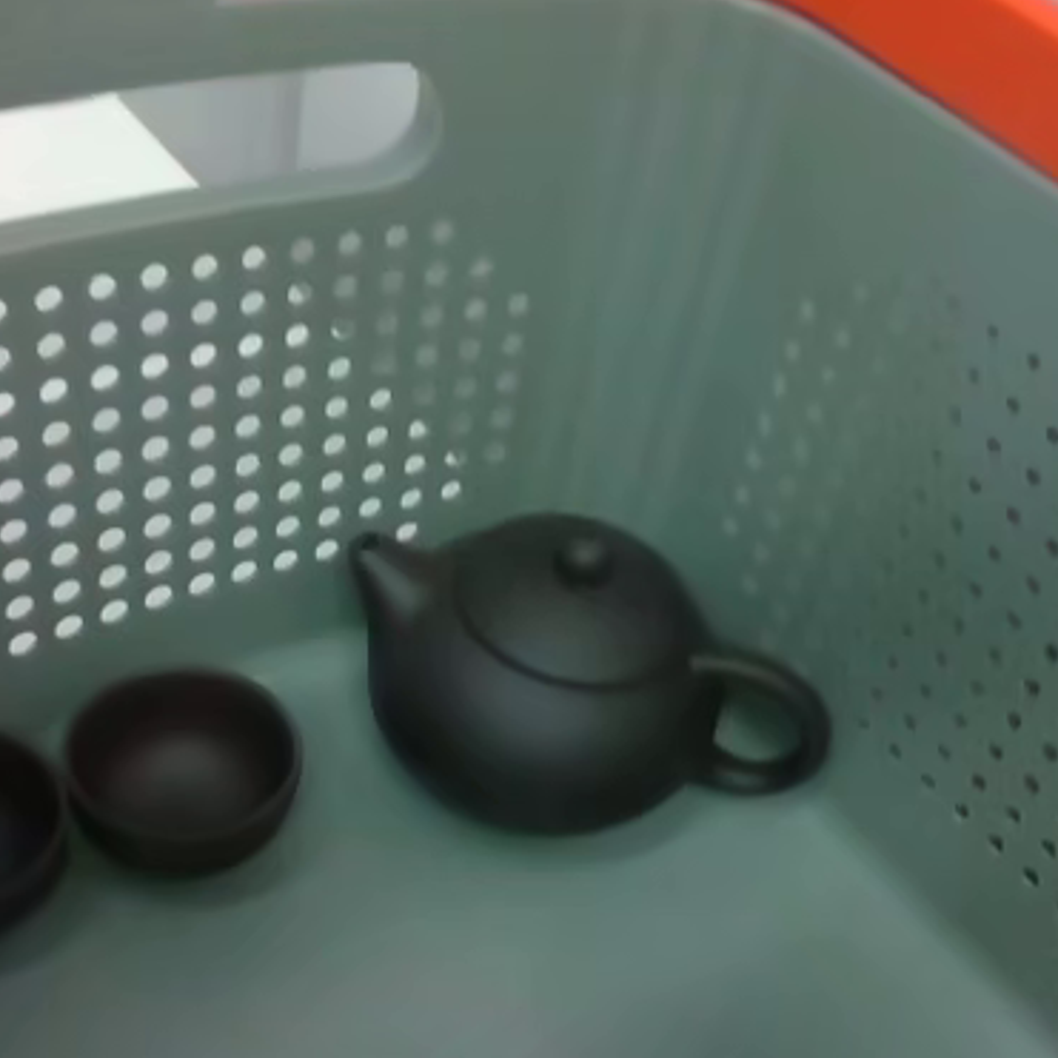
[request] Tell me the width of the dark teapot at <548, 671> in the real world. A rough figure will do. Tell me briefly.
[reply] It's about 9 centimetres across.
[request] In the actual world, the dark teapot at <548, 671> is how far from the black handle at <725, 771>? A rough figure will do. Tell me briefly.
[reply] About 6 centimetres.
